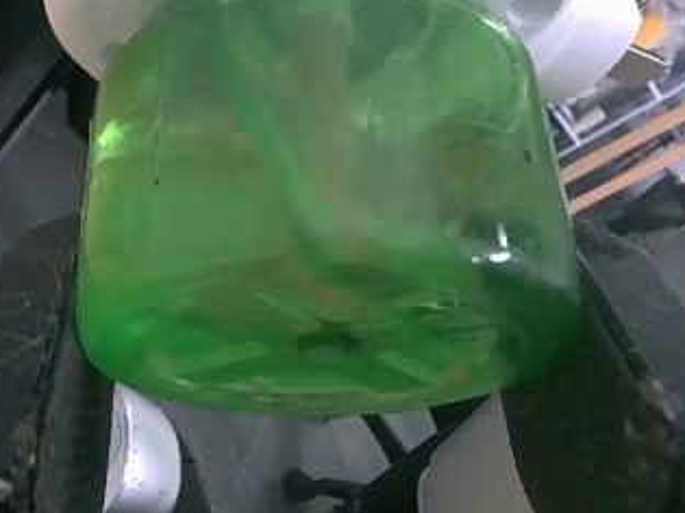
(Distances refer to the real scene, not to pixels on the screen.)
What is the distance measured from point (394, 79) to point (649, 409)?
31 mm

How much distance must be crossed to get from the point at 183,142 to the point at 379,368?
25 millimetres

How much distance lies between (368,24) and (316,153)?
0.013m

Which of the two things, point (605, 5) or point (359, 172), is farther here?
point (605, 5)

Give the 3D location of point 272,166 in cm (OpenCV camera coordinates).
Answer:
(-0.5, -0.7, 6.2)

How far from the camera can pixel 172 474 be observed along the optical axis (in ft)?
1.131

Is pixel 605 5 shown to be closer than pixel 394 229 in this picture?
No

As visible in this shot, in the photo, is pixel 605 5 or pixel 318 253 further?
pixel 605 5

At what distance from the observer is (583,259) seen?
7.7 centimetres

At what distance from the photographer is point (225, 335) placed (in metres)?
0.067

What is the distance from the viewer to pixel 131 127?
6.8 centimetres

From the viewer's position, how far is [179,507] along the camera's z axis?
1.138 feet

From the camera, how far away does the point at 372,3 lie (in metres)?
0.068

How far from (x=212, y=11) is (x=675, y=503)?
50 mm

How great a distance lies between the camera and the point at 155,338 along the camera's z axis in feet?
0.218

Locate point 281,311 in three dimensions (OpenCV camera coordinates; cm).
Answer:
(-0.5, 0.4, 6.5)

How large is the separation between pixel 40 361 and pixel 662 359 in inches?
1.85

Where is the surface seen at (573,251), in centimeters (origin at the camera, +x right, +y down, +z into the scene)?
(1.8, -0.1, 7.3)

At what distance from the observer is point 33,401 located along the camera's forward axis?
6.2cm

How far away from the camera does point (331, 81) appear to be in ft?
0.214
